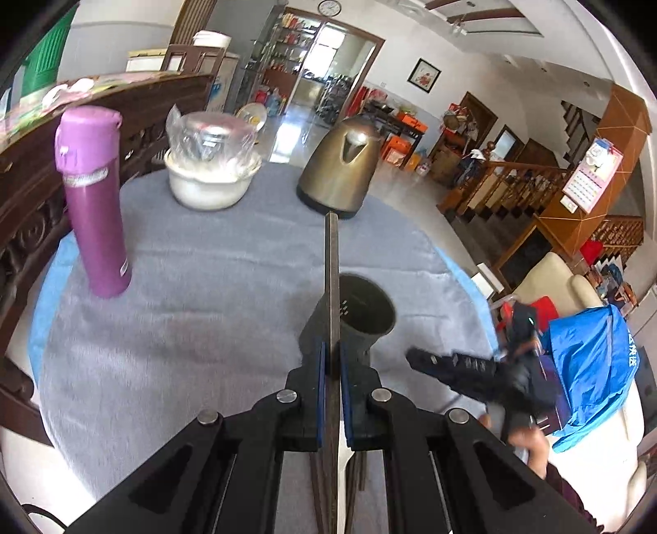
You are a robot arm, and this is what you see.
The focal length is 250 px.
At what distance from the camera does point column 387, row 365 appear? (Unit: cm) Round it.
around 32 centimeters
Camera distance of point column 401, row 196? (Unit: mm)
around 2617 millimeters
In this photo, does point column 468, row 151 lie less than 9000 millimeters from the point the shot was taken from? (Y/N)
Y
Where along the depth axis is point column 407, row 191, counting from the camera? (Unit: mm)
around 2869 millimeters
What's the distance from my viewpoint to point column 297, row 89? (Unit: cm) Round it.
around 336 centimeters
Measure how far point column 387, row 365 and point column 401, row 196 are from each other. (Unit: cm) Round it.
around 264 centimeters
